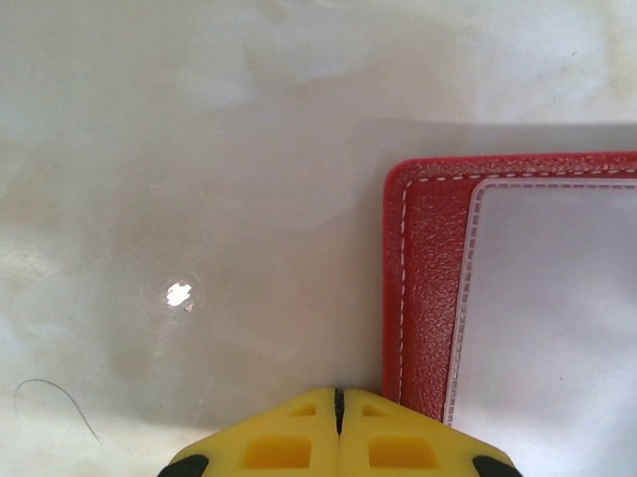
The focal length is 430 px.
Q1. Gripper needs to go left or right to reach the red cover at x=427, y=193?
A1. right

